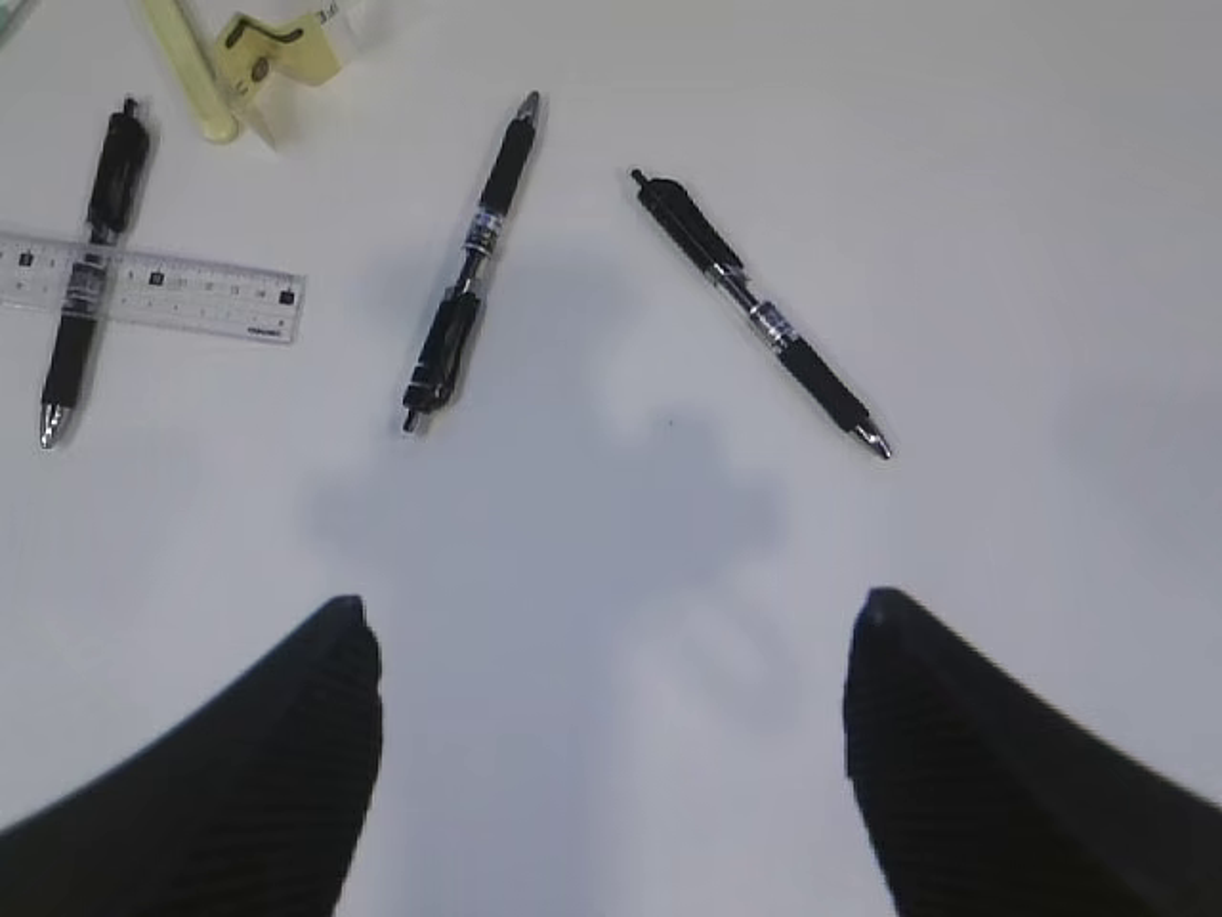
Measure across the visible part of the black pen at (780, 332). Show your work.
Physical size ≈ 13.9 cm
Edges: (649, 180), (888, 459)
Apparent size = sqrt((888 - 649)^2 + (459 - 180)^2) = 367 px
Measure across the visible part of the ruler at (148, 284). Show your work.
Physical size ≈ 2.8 cm
Edges: (143, 323), (153, 255)
Apparent size = sqrt((153 - 143)^2 + (323 - 255)^2) = 69 px
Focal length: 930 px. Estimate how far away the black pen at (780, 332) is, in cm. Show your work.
Depth = focal length * physical size / apparent size = 930 * 13.9 / 367 = 35.2 cm
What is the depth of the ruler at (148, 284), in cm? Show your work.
Depth = focal length * physical size / apparent size = 930 * 2.8 / 69 = 37.7 cm
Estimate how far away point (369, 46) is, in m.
0.397
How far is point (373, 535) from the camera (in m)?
0.347
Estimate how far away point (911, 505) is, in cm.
33.8
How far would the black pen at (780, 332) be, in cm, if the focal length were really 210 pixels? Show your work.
Depth = focal length * physical size / apparent size = 210 * 13.9 / 367 = 8.0 cm
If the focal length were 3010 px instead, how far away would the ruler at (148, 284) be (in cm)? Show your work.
Depth = focal length * physical size / apparent size = 3010 * 2.8 / 69 = 122.1 cm
